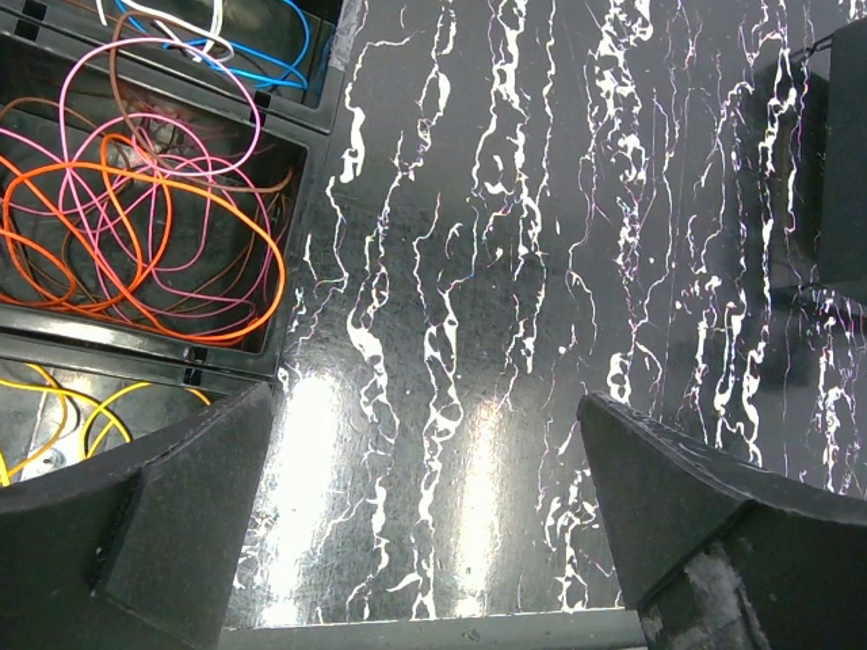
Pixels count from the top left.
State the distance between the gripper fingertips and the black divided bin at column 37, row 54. About 21.2 cm from the black divided bin at column 37, row 54.
